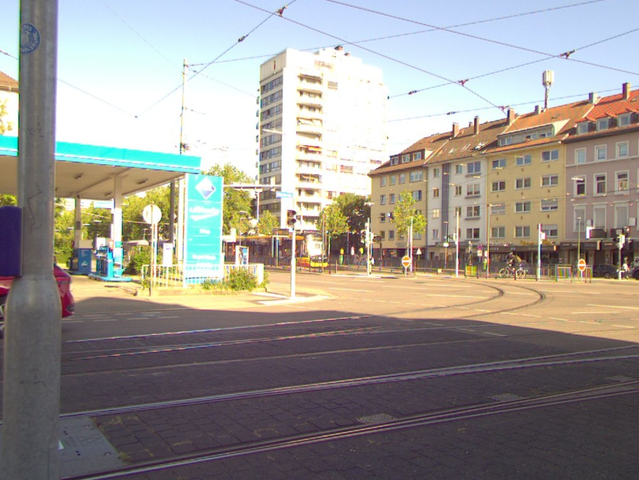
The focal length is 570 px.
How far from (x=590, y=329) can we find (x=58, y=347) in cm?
907

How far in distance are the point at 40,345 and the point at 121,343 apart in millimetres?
1099

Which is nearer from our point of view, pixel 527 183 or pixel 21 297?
pixel 21 297

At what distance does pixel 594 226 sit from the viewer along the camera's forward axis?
203 feet

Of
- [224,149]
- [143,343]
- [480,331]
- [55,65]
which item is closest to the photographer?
[55,65]

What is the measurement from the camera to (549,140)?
218 ft

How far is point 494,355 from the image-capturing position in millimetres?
7869

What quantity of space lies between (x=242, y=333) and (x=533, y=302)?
33.3 ft

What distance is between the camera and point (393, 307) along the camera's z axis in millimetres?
14401

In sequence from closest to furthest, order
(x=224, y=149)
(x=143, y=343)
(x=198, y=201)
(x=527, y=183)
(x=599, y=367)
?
(x=599, y=367) → (x=143, y=343) → (x=198, y=201) → (x=224, y=149) → (x=527, y=183)

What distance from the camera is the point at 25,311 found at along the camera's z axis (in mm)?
8905

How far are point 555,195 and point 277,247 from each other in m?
32.7

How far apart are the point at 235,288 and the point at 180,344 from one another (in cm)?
1118

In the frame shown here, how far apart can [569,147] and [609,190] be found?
670 centimetres

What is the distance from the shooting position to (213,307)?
47.5 feet

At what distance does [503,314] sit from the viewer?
13.2 m

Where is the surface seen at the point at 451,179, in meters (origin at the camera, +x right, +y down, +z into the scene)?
(17.73, -7.92, 78.92)

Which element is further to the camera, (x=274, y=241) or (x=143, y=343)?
(x=274, y=241)

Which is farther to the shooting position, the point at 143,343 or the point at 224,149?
the point at 224,149

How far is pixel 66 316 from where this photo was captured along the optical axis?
920 cm

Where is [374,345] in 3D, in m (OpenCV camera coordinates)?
(0.79, 1.48, 8.34)

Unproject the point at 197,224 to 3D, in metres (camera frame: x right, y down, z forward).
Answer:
(-4.28, -0.50, 19.65)

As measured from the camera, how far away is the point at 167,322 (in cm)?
1058
